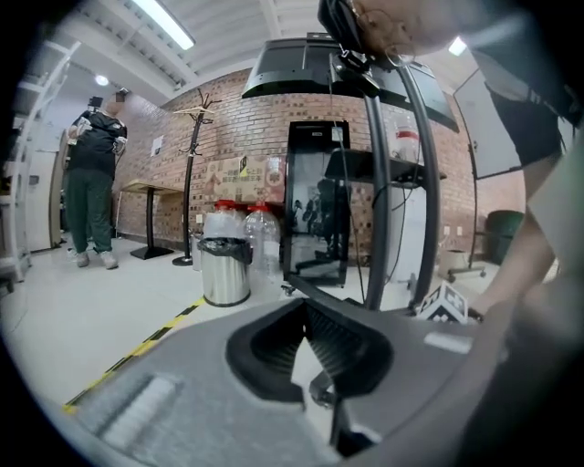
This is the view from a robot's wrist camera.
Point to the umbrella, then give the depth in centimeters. no umbrella in this image
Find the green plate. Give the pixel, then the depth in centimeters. not found
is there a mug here nope
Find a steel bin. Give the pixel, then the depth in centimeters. (225, 271), 50.2 centimetres
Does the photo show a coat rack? yep
